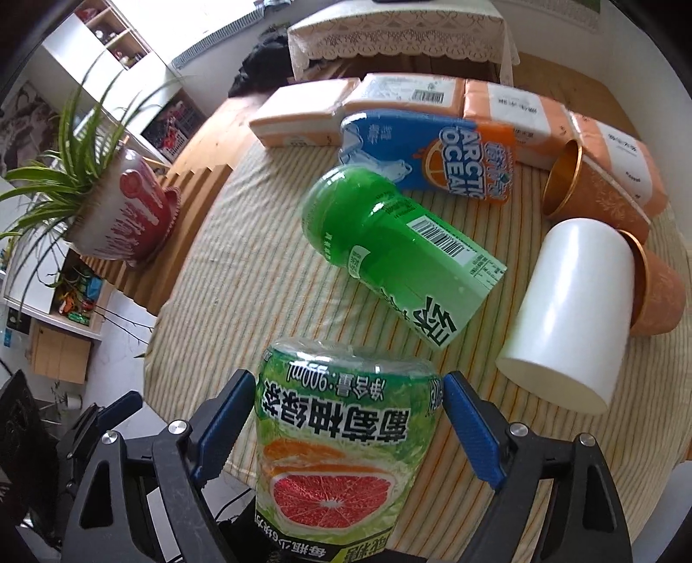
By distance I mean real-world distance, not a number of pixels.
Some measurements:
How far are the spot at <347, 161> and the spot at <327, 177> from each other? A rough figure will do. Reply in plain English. ~4 centimeters
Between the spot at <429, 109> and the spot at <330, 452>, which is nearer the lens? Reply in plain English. The spot at <330, 452> is closer to the camera.
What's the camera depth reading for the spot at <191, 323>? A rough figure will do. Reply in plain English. Maybe 23 centimeters.
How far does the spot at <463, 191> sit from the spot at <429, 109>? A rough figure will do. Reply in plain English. The distance is about 9 centimeters.
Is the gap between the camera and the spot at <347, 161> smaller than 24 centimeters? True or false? true
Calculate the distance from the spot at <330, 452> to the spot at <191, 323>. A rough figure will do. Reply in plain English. Somewhere around 21 centimeters.
